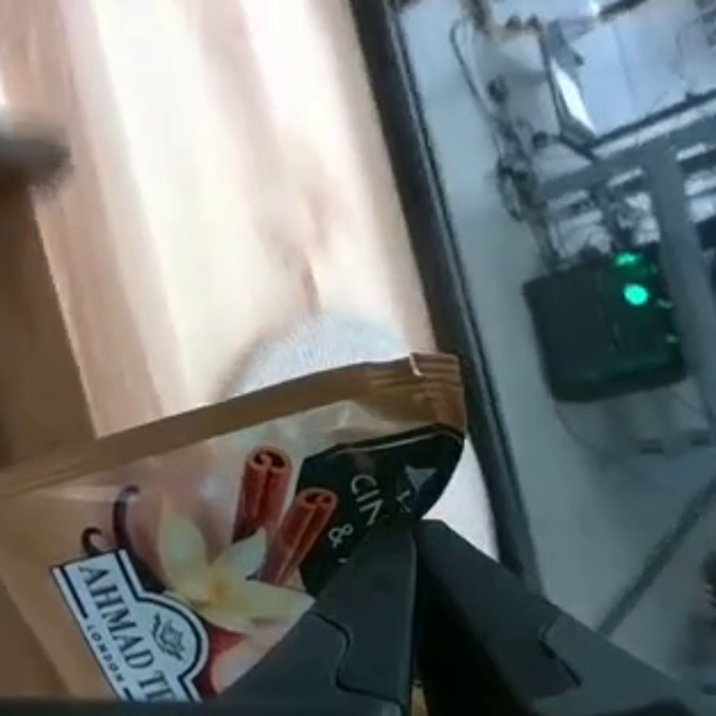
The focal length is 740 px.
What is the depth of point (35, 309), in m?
0.173
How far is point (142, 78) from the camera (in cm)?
26.8
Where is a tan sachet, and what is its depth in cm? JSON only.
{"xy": [165, 536], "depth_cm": 10.7}
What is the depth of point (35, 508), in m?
0.105
